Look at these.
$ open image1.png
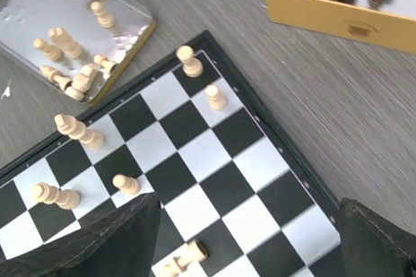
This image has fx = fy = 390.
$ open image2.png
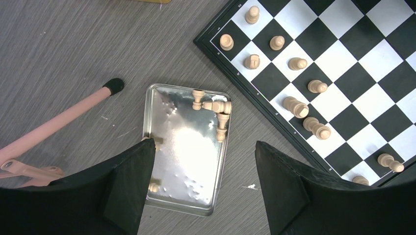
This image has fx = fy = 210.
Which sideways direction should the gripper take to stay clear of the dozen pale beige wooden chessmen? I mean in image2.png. left
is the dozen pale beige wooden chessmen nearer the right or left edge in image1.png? left
